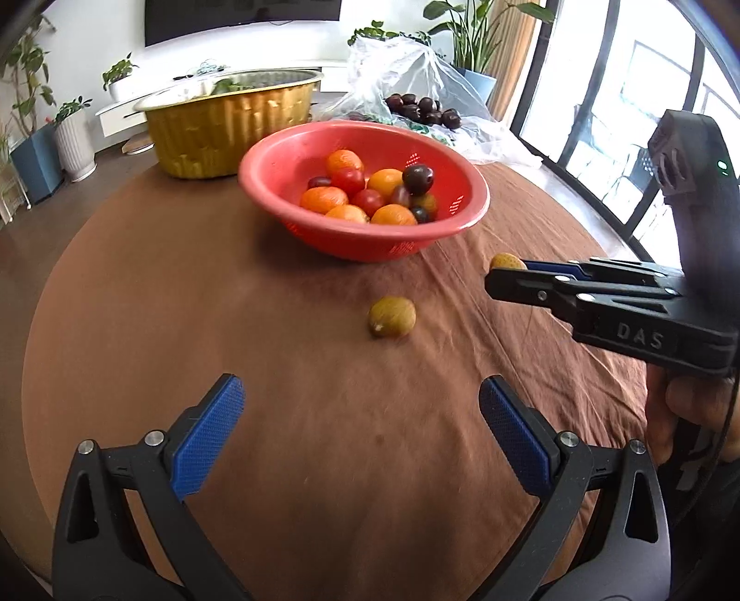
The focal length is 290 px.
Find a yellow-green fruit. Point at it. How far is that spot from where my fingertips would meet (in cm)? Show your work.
Where the fingertips would meet: at (361, 371), depth ≈ 13.1 cm
Yellow-green fruit: at (391, 318), depth ≈ 16.4 cm
Forward = object depth - fingertip depth = 16.4 - 13.1 = 3.3 cm
Right of the fingertips ≈ 1.8 cm
Down from the fingertips ≈ -2.3 cm
Total distance = √(forward² + right² + down²) = √(3.3² + 1.8² + (-2.3)²) = 4.4 cm
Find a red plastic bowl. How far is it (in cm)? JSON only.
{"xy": [276, 169], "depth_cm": 22.7}
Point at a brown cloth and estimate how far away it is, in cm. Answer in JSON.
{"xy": [360, 476], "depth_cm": 12.3}
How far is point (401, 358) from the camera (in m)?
0.169
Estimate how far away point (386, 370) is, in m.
0.163
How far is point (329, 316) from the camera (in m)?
0.181
